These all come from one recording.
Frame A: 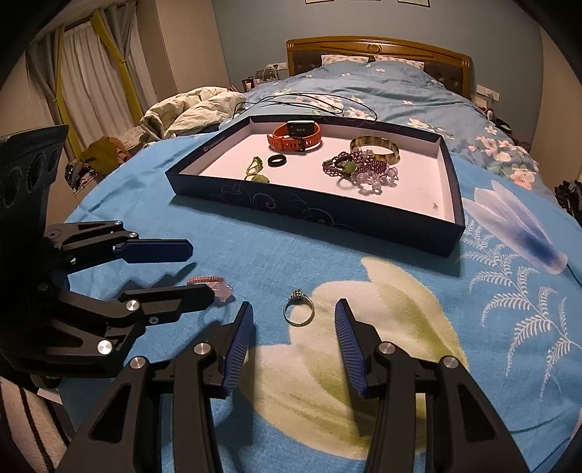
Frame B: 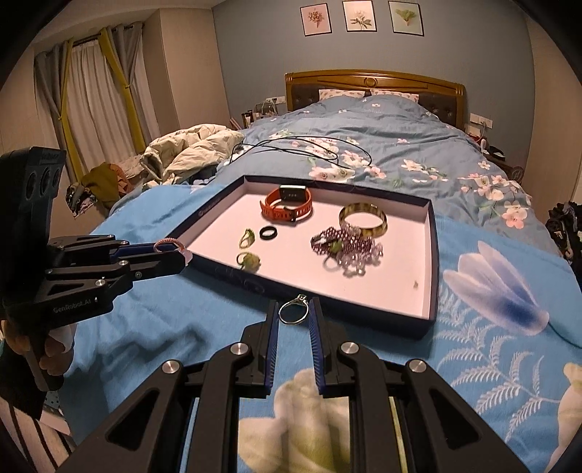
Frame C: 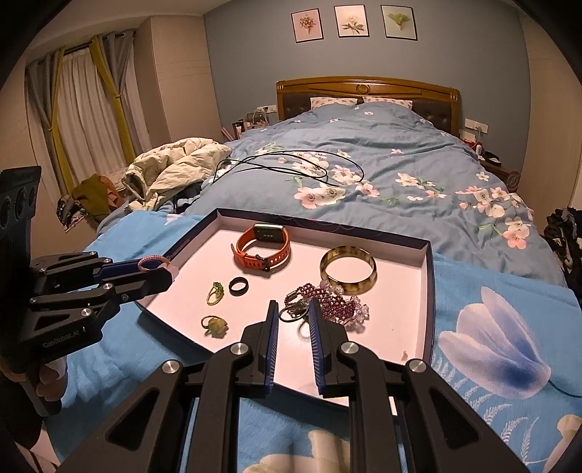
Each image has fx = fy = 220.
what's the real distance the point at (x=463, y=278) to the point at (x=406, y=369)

0.213 m

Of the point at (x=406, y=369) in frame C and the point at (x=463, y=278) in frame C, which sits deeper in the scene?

The point at (x=463, y=278) in frame C

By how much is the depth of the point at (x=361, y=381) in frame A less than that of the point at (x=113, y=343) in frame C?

0.117 m

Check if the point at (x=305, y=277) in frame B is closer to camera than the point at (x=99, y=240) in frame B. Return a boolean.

False

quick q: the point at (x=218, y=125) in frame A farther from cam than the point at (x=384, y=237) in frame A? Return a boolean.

True

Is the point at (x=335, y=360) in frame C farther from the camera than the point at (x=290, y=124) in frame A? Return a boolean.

False

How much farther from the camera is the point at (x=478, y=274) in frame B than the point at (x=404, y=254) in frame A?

0.039 m

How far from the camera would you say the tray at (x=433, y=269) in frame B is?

0.180 m

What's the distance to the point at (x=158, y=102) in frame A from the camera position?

1.882 m

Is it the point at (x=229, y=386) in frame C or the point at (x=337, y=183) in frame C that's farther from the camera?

The point at (x=337, y=183) in frame C

